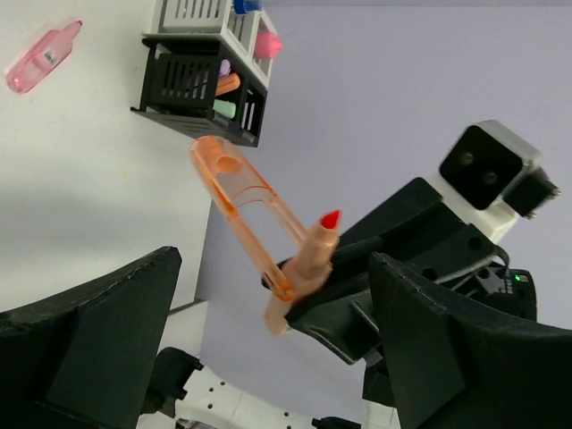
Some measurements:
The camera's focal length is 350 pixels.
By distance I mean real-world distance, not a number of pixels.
distance from the point at (227, 191) to the point at (110, 252) is roughly 18 inches
Along the camera's viewing axis, the point at (110, 252) is 21 inches out.
Of the point at (412, 162) and the point at (325, 256), the more remote from the camera is the point at (412, 162).
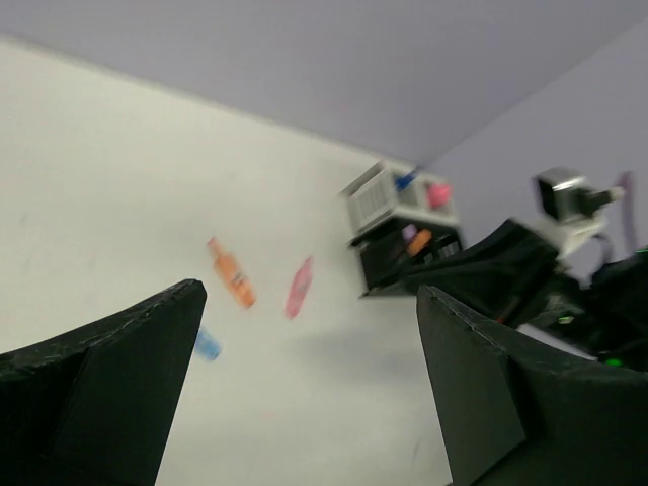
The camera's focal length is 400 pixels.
distance from the point at (240, 437) to the point at (20, 243) is roughly 14 inches
Along the camera's viewing axis, the point at (619, 68) is 28 inches out.
Of the point at (240, 437) and the point at (391, 281), the more remote from the camera is the point at (391, 281).
